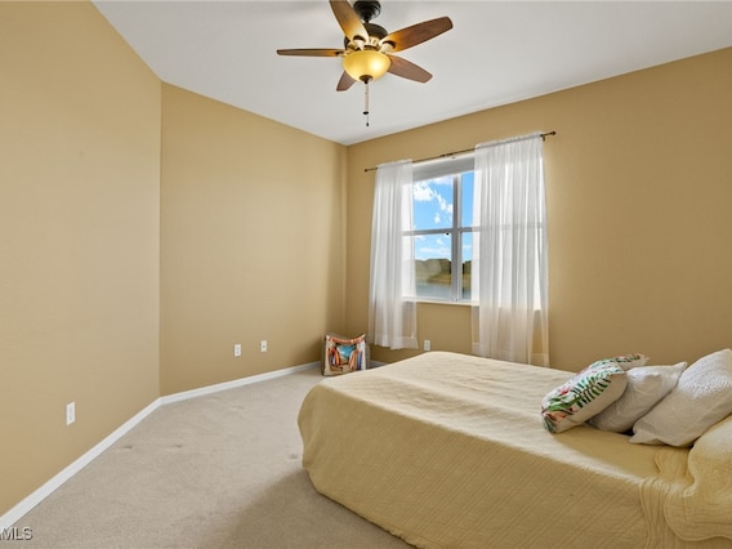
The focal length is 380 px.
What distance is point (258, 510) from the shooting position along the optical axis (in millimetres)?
1846

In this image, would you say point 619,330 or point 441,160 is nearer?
point 619,330

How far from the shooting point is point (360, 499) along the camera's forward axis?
180 centimetres

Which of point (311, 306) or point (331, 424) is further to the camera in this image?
point (311, 306)

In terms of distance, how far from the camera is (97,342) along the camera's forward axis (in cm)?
237

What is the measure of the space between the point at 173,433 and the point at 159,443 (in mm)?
161

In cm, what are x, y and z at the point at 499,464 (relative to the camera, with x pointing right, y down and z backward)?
(49, 70, -142)

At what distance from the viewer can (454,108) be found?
12.3ft

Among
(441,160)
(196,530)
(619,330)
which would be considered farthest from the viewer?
(441,160)

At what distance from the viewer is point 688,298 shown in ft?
9.33

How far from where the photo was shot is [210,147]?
11.6 feet

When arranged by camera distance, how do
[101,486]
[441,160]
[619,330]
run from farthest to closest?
[441,160] > [619,330] > [101,486]

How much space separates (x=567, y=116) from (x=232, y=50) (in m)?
2.76

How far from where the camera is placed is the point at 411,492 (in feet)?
5.32

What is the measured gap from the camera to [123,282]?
8.72 feet

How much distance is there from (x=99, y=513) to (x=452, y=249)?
3.51 m

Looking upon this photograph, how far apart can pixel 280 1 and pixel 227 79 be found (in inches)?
43.8

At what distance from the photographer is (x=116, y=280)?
8.46 feet

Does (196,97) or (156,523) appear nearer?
(156,523)

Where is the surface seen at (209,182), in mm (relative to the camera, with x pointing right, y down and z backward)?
(-1464, -861, -3524)

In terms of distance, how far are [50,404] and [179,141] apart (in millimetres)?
2296

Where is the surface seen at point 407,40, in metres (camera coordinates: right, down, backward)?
(0.23, -1.32, -2.16)

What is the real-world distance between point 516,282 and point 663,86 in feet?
5.93
